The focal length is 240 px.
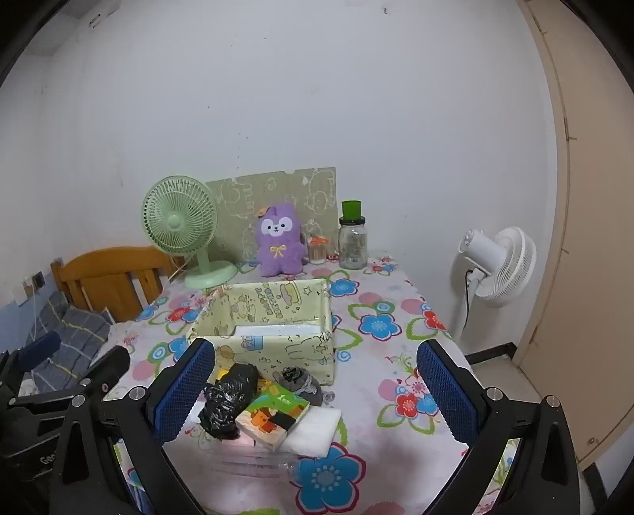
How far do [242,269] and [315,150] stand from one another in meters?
0.435

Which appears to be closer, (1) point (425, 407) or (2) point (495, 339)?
(1) point (425, 407)

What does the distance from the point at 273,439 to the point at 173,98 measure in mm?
940

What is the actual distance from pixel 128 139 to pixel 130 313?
738mm

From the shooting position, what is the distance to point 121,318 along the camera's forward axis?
861 mm

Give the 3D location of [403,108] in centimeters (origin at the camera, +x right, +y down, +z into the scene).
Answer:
(28.3, -52.2, 61.6)

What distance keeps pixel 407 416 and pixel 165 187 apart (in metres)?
0.665

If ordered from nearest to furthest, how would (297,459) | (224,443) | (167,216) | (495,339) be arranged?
(297,459), (224,443), (167,216), (495,339)

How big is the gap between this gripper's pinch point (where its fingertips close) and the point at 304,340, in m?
0.158

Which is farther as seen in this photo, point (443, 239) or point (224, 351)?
point (443, 239)

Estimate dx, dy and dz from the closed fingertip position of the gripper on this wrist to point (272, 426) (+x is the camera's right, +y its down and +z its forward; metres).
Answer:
(-0.046, 0.125, 0.084)

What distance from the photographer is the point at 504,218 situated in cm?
75.8

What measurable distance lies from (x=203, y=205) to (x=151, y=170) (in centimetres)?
37.8

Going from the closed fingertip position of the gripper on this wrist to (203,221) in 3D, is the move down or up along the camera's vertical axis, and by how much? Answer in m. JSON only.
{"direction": "up", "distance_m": 0.160}

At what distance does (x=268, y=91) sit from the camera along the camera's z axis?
0.590 meters

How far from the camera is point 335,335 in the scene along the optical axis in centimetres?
42.4

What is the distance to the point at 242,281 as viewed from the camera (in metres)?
0.670

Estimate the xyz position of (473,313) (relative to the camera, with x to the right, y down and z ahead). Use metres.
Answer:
(0.738, 0.198, 0.951)

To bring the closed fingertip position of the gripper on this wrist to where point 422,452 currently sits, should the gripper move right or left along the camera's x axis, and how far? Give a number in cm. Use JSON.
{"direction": "right", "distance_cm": 12.2}

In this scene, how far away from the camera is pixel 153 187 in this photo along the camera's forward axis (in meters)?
0.482

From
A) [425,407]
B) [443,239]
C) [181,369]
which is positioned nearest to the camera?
[181,369]

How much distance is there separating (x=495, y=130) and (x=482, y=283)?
59.3cm

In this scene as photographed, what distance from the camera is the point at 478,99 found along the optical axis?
0.576m

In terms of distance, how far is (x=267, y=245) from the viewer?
66.6cm

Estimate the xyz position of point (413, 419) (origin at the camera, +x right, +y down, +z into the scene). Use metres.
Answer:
(0.123, 0.186, 0.248)

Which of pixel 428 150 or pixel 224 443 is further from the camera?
pixel 428 150

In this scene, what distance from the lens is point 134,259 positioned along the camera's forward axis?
75.3 cm
